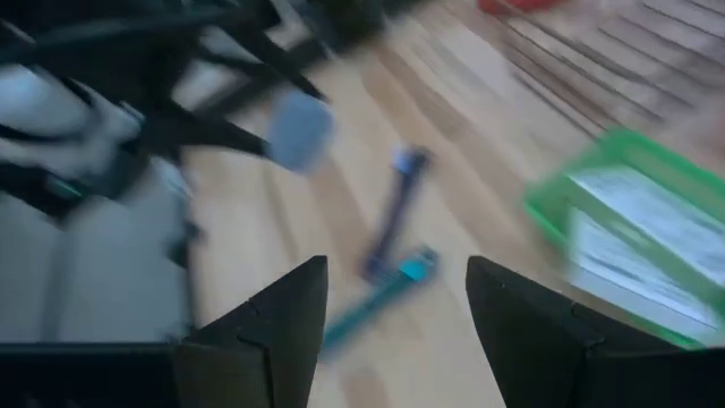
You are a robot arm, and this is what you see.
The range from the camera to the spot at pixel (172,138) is 22 centimeters.
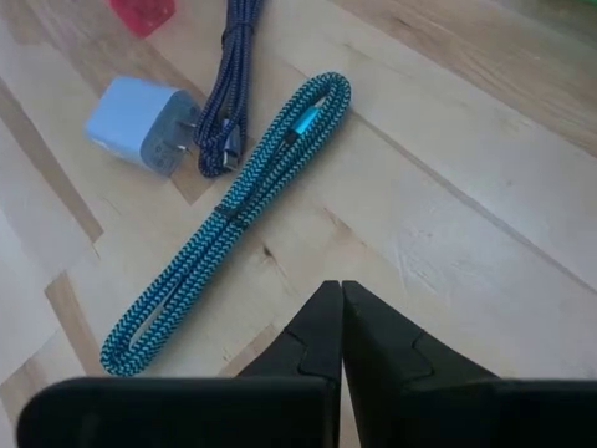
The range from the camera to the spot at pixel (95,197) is 22 centimeters.
